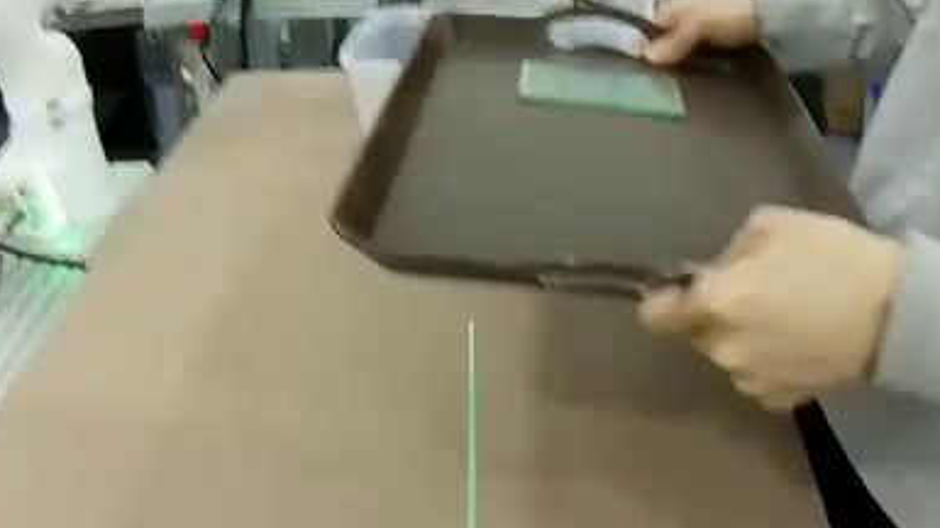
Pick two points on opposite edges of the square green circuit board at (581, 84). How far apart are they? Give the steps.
Real size ≈ 12.2 cm
Edge pixels: (518, 76), (681, 97)
Size in the image = √((681 − 518)² + (97 − 76)²) = 164 px
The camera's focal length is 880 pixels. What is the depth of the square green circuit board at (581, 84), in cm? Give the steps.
Distance from the camera = focal length × real size / size in the image = 880 × 12.2 / 164 = 65.5 cm
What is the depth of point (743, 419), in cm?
59.7
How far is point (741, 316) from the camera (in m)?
0.355
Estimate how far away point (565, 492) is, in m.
0.547
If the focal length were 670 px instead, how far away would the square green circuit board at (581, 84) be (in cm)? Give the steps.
Distance from the camera = focal length × real size / size in the image = 670 × 12.2 / 164 = 49.8 cm
